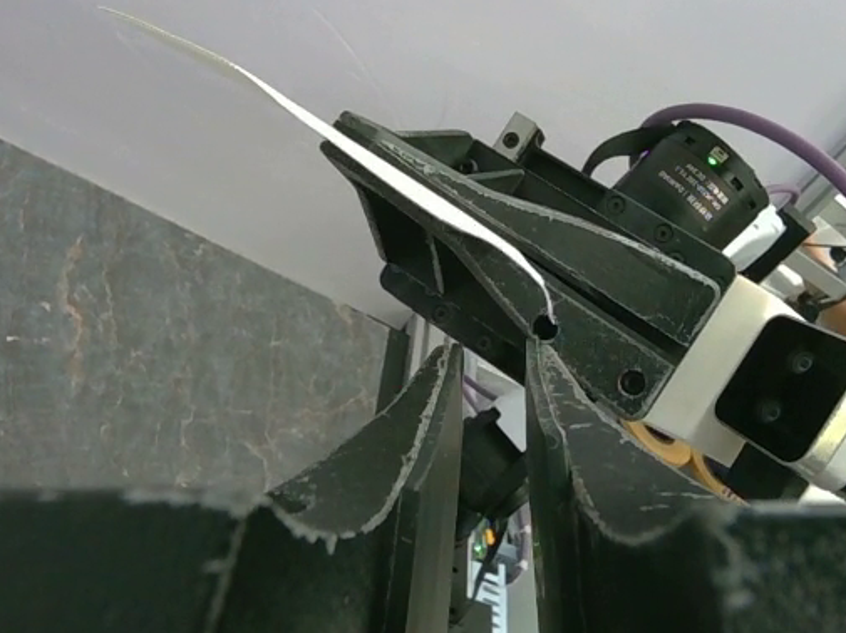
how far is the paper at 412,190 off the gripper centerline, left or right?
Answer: Left: 2.0 centimeters.
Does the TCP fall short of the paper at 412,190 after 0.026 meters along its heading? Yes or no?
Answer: Yes.
